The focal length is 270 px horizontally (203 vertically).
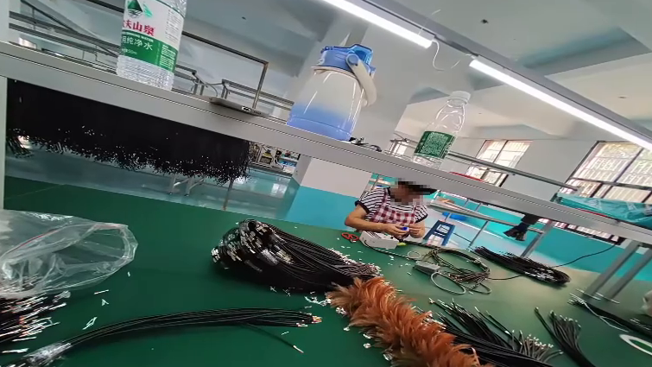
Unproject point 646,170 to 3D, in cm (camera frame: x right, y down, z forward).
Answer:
(844.8, -41.1, 725.2)

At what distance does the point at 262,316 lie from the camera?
463 millimetres

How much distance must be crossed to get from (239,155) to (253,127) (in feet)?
5.394

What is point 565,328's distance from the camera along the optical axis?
2.581 feet

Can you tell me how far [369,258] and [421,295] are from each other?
0.886ft

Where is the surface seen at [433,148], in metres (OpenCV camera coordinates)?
(0.194, -0.080, 0.509)

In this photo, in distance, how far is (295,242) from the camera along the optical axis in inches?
30.58

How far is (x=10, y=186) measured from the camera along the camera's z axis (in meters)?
0.835

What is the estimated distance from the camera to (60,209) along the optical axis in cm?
93.0

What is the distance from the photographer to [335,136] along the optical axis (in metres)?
0.496

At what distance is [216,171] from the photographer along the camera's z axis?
198.6 centimetres

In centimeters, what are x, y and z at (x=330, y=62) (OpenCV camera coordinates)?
(0.7, -24.4, 47.0)

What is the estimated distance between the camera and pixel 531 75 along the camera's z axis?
1.067 metres

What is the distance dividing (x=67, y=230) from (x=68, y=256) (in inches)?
3.93

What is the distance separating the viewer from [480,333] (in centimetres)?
60.9

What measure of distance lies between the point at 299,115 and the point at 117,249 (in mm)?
582

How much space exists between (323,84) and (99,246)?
2.164 ft
